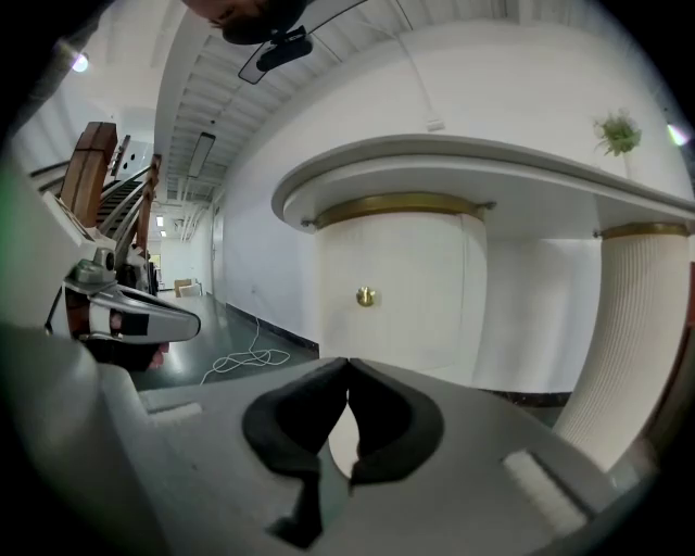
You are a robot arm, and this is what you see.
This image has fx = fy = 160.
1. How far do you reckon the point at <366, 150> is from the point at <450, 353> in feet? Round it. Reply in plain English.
1 foot
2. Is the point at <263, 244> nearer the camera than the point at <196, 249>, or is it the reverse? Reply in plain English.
The point at <263, 244> is closer to the camera.
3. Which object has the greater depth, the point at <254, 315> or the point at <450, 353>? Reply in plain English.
I'd go with the point at <254, 315>.
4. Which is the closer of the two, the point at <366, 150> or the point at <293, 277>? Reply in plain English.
The point at <366, 150> is nearer the lens.
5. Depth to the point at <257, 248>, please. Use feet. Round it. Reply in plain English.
Estimated at 5 feet.
